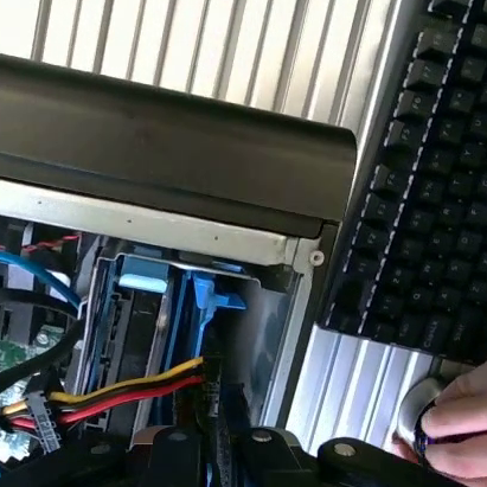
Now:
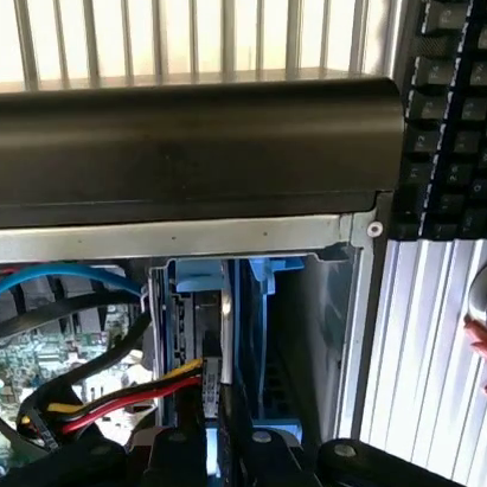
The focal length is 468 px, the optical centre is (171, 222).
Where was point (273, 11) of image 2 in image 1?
[260, 98]
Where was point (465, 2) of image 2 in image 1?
[422, 127]
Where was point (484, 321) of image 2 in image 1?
[410, 441]
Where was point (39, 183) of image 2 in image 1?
[18, 135]
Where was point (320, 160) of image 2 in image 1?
[278, 179]
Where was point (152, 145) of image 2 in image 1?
[131, 127]
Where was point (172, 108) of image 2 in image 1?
[157, 101]
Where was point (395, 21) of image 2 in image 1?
[363, 133]
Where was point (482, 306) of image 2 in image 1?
[410, 425]
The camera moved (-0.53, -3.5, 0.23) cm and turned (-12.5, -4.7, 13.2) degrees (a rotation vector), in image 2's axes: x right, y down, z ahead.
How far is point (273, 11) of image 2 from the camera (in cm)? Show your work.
Match in image 1: (260, 98)
Lens distortion: small
With the camera's turn undone = (260, 98) rotated by (12.5, 4.7, -13.2) degrees = (264, -47)
Shift in y = -47 - 11 = -58 px
Pixels from centre = -47 - 222 = -269 px
Depth = (focal length · move down - pixels from centre · move ahead) / shift = (468 · (-3.5) - (-269) · 0.23) / (-58) = (-1638 - (-61.87)) / (-58) = -1576.13 / (-58) = 27.2 cm
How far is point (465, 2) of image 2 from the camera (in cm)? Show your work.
Match in image 1: (422, 127)
Lens distortion: small
With the camera's turn undone = (422, 127) rotated by (12.5, 4.7, -13.2) degrees = (454, -63)
Shift in y = -63 - 2 = -65 px
Pixels from centre = -63 - 222 = -285 px
Depth = (focal length · move down - pixels from centre · move ahead) / shift = (468 · (-3.5) - (-285) · 0.23) / (-65) = (-1638 - (-65.55)) / (-65) = -1572.45 / (-65) = 24.2 cm
